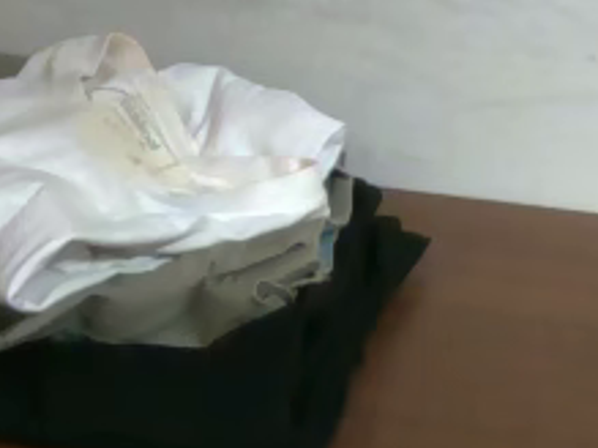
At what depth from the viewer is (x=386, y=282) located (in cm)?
47.5

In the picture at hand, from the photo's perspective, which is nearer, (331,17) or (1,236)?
(1,236)

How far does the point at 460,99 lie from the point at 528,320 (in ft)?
0.597

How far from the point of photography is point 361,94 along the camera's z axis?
2.013ft

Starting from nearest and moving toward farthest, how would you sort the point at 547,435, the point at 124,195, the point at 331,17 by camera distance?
the point at 547,435, the point at 124,195, the point at 331,17

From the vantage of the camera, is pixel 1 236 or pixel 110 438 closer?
pixel 110 438

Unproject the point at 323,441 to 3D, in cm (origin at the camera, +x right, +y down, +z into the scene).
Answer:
(1.1, 9.0, 36.3)

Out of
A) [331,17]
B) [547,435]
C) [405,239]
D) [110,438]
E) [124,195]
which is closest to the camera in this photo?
[110,438]

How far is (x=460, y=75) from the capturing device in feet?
1.948

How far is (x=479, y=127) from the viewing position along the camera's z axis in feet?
1.986

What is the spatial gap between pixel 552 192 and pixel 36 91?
343 millimetres

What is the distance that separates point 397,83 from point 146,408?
325 millimetres

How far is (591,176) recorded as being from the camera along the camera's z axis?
0.603 meters

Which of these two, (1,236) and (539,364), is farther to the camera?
(539,364)

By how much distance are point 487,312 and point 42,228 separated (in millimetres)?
239

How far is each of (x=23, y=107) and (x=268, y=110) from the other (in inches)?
5.06

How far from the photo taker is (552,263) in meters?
0.544

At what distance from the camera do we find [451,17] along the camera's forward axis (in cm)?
57.9

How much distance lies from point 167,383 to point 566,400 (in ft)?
0.624

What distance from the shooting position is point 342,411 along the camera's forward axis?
0.398 metres

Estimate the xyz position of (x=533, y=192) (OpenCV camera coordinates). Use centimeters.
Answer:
(16.6, -2.2, 61.7)

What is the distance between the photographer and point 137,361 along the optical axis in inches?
14.92

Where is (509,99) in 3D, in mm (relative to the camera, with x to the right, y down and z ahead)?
(142, -83, 593)
